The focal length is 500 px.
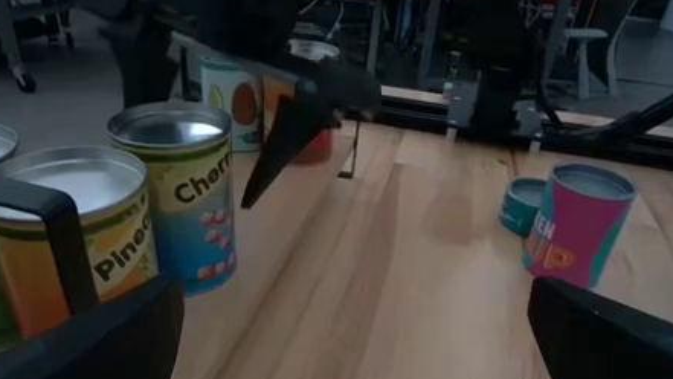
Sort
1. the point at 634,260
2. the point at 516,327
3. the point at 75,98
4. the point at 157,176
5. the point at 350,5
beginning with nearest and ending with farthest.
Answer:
1. the point at 157,176
2. the point at 516,327
3. the point at 634,260
4. the point at 75,98
5. the point at 350,5

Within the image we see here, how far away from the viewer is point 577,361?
0.298 feet

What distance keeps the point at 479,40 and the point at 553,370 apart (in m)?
0.575

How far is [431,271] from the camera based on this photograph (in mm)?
406

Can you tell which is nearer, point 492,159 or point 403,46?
point 492,159

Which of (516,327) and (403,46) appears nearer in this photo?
(516,327)

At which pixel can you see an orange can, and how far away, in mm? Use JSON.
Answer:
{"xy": [119, 251], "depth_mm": 207}

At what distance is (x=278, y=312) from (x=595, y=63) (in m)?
2.806

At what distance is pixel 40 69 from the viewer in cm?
346.5

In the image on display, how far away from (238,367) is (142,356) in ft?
0.777

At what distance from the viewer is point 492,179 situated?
1.859 ft

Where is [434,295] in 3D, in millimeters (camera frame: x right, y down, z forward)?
(75, 82, 379)

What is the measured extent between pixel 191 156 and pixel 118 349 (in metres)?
0.184

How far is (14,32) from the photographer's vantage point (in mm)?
3205

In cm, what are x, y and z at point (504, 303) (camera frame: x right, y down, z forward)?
(12.8, 8.7, 37.7)

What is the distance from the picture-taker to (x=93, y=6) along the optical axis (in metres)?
0.283

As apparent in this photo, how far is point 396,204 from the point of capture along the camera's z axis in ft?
1.646

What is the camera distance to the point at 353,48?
3.383m
